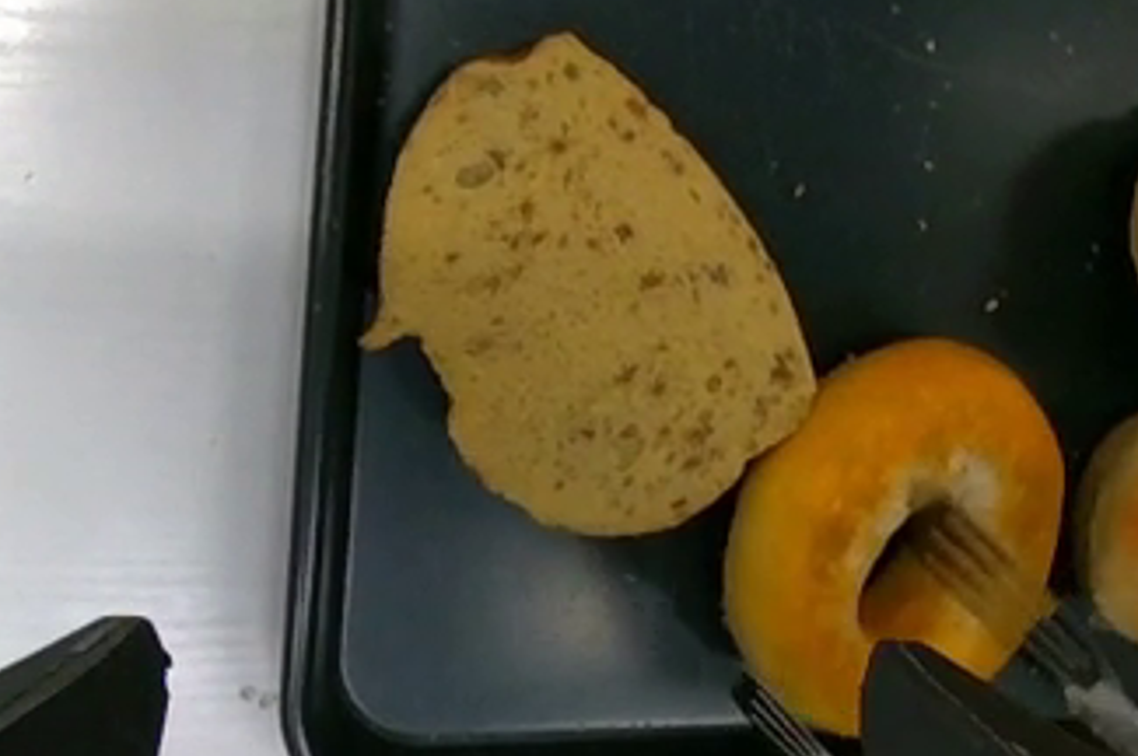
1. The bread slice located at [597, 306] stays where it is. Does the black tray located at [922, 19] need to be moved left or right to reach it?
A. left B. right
A
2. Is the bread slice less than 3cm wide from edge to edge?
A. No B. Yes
A
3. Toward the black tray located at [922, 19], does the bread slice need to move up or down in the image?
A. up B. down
A
